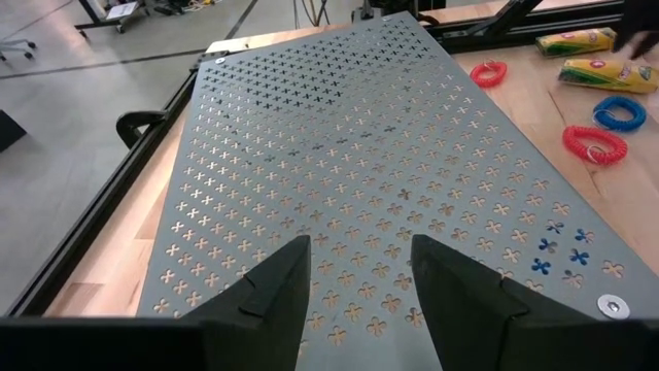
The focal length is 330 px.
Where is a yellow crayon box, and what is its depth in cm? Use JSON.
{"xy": [612, 75], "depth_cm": 38.6}
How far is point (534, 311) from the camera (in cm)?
6.0
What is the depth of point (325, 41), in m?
0.310
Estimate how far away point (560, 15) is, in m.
0.505
